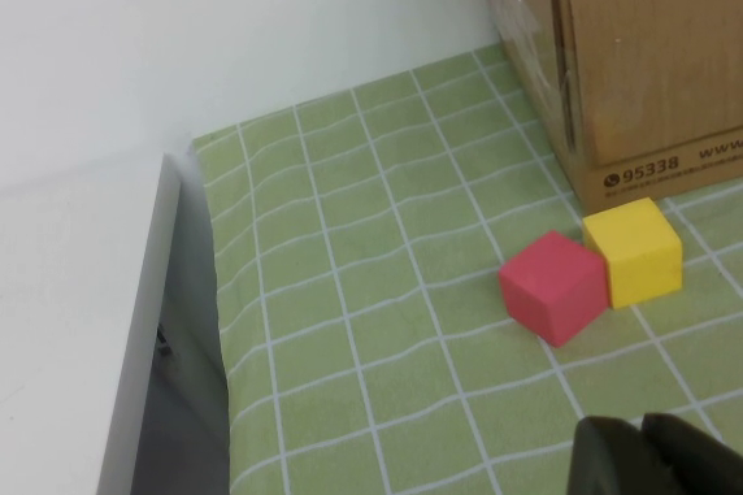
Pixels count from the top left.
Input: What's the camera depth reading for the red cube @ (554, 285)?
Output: Approximately 41.1 cm.
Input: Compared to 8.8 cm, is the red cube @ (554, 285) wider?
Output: No.
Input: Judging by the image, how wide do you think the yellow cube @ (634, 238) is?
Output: Approximately 3.8 cm.
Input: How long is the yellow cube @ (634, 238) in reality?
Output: Approximately 5.3 cm.
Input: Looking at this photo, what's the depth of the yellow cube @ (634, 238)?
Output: Approximately 41.6 cm.
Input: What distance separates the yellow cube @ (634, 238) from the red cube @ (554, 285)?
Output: Approximately 5.0 cm.
